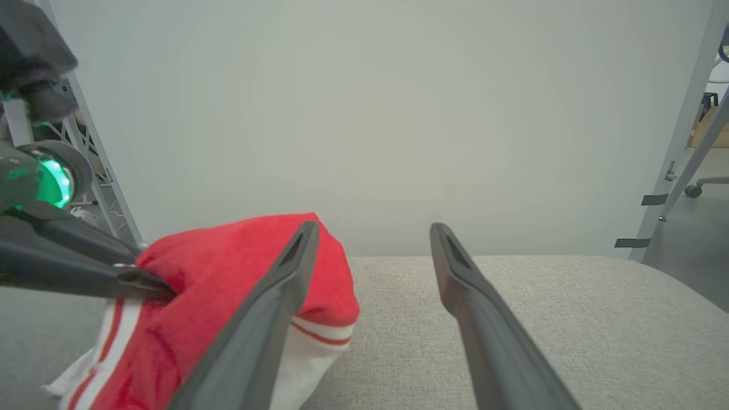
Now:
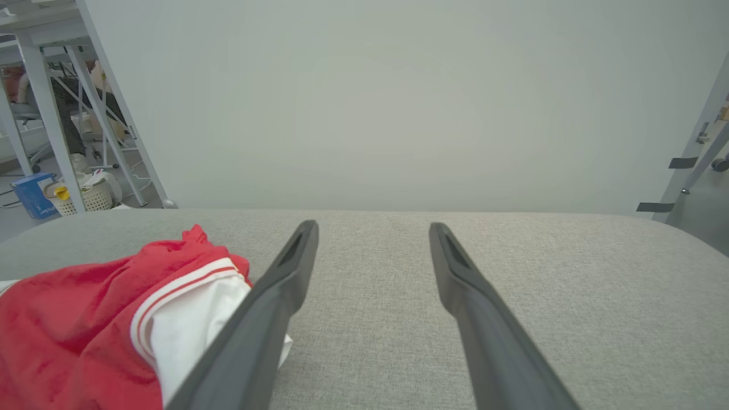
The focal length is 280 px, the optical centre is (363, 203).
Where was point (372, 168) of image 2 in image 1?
[352, 209]
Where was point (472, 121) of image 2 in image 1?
[449, 163]
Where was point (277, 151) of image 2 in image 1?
[255, 192]
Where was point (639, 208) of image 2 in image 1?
[617, 244]
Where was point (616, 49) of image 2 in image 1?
[580, 94]
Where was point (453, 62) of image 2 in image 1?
[427, 108]
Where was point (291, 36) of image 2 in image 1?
[270, 83]
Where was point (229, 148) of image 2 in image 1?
[207, 190]
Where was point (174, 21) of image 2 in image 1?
[154, 68]
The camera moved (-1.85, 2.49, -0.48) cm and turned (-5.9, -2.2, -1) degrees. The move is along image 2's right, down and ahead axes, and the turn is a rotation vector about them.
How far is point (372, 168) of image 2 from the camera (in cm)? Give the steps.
Match in image 1: (352, 209)
Lens distortion: small
Without the rotation = (352, 209) rotated by (5.9, 2.2, 1) degrees = (363, 180)
Parallax in y = 180 − 168 = 12 px
Pixels from centre = 180 − 203 = -23 px
Depth = (focal length × move down − pixels from centre × move ahead) ÷ parallax = (280 × 2.49 − (-23) × (-0.48)) ÷ 12 = (697.2 − 11.04) ÷ 12 = 686.16 ÷ 12 = 57.2 cm
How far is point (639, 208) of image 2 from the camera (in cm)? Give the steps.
Match in image 1: (617, 244)
Lens distortion: too large to triangulate
Depth ≈ 52.9 cm
